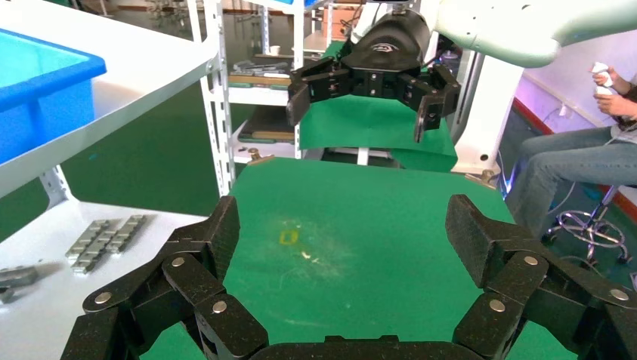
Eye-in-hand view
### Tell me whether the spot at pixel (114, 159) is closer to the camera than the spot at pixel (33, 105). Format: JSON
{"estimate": false}

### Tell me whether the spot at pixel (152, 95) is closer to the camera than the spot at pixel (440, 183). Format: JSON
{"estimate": true}

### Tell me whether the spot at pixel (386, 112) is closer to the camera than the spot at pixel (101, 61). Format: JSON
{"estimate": false}

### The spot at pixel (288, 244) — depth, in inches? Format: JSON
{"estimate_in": 22.1}

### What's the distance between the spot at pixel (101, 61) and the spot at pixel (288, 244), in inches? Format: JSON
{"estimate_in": 14.4}

